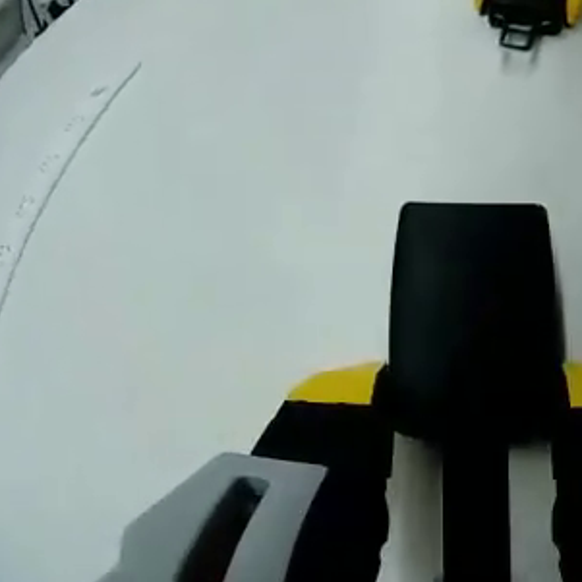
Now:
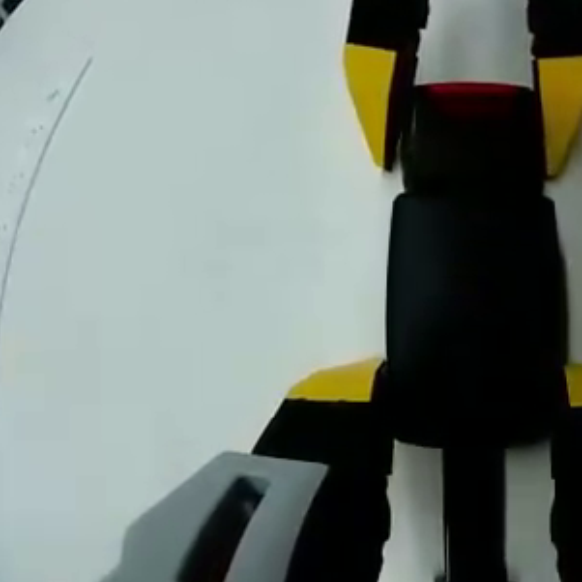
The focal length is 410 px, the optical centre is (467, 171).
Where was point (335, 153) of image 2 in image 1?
[366, 165]
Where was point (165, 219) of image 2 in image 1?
[196, 208]
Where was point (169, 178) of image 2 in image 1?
[205, 173]
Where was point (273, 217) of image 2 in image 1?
[301, 215]
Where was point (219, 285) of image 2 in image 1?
[240, 270]
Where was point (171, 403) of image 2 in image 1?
[170, 375]
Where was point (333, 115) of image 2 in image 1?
[368, 132]
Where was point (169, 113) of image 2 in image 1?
[211, 117]
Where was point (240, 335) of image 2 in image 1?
[253, 317]
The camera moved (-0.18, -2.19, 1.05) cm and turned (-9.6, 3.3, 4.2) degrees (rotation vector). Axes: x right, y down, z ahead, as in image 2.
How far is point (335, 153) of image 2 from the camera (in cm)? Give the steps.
Match in image 1: (366, 165)
Lens distortion: small
Corrected for the turn = (366, 165) rotated by (9.6, -3.3, -4.2) degrees = (336, 103)
Shift in y = 103 - 153 = -50 px
Pixels from centre = 103 - 171 = -68 px
Depth = (focal length × move down - pixels from centre × move ahead) / shift = (410 × (-2.19) - (-68) × 1.05) / (-50) = (-897.9 - (-71.4)) / (-50) = -826.5 / (-50) = 16.5 cm
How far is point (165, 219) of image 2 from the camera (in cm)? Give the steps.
Match in image 1: (196, 208)
Lens distortion: too large to triangulate
Estimated depth ≈ 15.1 cm
